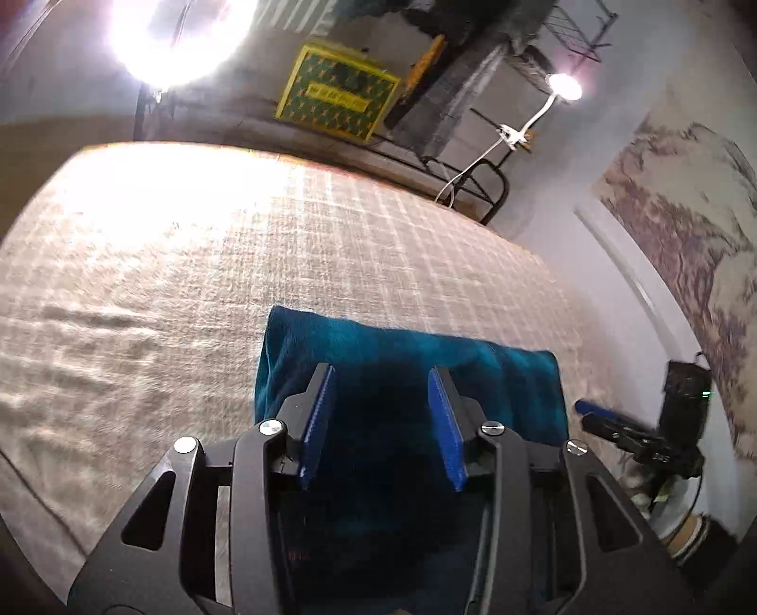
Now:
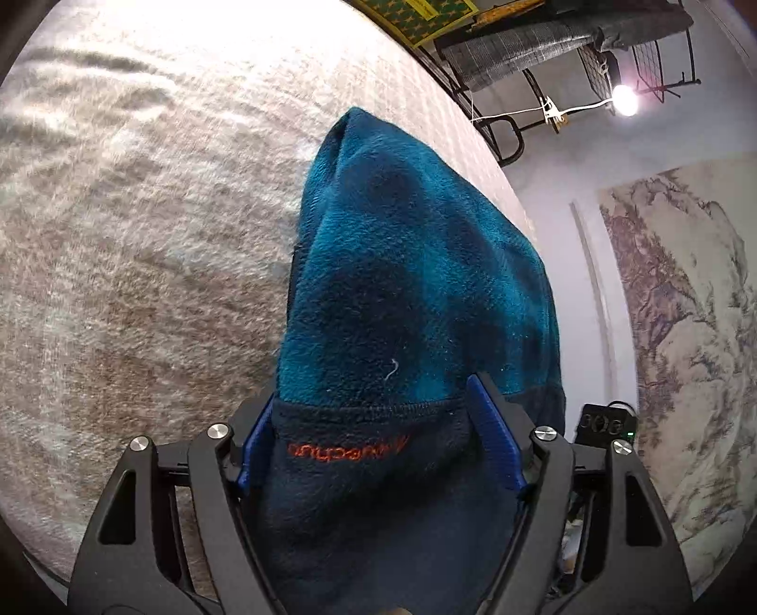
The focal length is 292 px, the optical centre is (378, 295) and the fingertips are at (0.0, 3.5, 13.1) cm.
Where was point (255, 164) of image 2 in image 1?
[223, 374]
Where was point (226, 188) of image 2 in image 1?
[209, 397]
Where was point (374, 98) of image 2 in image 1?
[306, 259]
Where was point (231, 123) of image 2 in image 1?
[200, 349]
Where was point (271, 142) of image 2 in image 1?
[229, 352]
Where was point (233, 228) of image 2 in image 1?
[221, 422]
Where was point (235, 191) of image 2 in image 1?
[215, 398]
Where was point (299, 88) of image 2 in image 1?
[239, 292]
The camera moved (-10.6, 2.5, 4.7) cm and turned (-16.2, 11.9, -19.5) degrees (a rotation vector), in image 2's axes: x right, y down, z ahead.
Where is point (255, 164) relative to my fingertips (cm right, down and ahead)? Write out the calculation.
Same point in image 1: (223, 374)
Lens distortion: too large to triangulate
Depth by eye ≈ 12.9 cm
Right of the camera ≈ -6.3 cm
Down from the camera ≈ -6.7 cm
From the fingertips = (right, down, depth) − fingertips = (-6.3, -6.7, 12.9) − (0.0, 3.5, 13.1) = (-6.3, -10.2, -0.2) cm
Between the fingers? no
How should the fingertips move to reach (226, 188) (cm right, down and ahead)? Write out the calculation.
Same point in image 1: (209, 397)
Lens distortion: too large to triangulate
Depth by eye ≈ 11.5 cm
Right of the camera ≈ -7.1 cm
Down from the camera ≈ -5.0 cm
From the fingertips = (right, down, depth) − fingertips = (-7.1, -5.0, 11.5) − (0.0, 3.5, 13.1) = (-7.1, -8.5, -1.6) cm
Between the fingers? no
